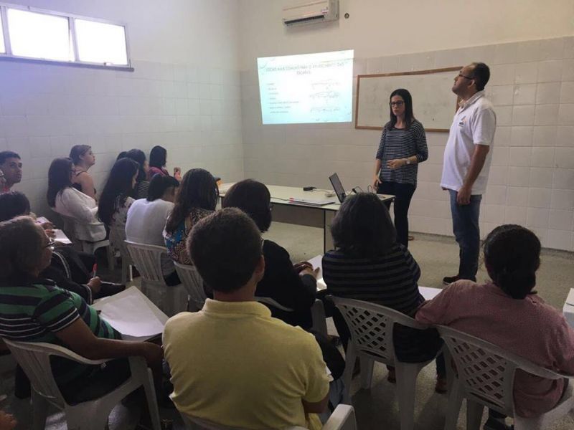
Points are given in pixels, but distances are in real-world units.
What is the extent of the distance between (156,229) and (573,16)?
3.90m

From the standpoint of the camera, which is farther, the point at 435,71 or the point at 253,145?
the point at 253,145

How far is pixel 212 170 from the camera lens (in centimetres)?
585

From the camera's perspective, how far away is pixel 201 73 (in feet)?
18.1

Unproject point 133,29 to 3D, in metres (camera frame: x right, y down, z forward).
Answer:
(-1.65, -1.99, 4.68)

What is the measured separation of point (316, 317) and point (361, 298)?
35cm

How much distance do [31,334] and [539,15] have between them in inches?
178

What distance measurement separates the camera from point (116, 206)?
342cm

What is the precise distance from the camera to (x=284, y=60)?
18.3ft

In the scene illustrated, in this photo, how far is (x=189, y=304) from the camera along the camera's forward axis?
2594mm

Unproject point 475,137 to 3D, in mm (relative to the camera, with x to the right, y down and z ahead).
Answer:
(1280, -524, 2959)

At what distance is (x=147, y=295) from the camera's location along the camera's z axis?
2629 mm

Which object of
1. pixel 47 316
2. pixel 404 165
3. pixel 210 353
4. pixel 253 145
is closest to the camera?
pixel 210 353

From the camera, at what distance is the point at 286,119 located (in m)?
5.73

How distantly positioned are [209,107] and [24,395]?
4247 mm

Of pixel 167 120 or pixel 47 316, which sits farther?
pixel 167 120

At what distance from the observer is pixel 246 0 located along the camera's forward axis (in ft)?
18.9

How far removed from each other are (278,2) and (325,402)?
539 cm

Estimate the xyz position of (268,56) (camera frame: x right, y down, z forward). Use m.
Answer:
(-0.24, -2.09, 5.71)

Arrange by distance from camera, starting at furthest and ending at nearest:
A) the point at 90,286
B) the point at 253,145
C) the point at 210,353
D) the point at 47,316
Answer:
the point at 253,145, the point at 90,286, the point at 47,316, the point at 210,353

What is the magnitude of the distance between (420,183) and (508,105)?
1.17m

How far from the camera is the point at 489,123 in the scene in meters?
2.93
